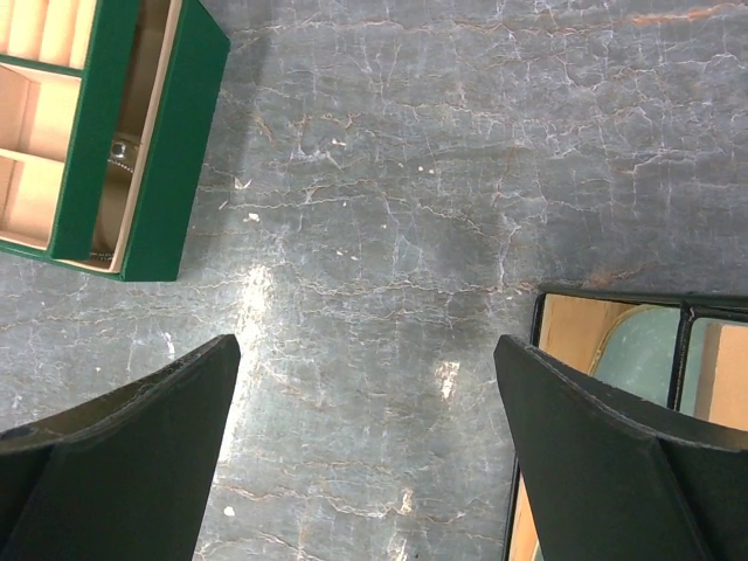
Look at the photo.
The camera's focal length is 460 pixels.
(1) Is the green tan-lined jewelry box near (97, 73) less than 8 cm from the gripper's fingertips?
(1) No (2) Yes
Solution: 1
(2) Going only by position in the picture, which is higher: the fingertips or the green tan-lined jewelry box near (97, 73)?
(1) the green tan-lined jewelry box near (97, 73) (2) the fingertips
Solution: 1
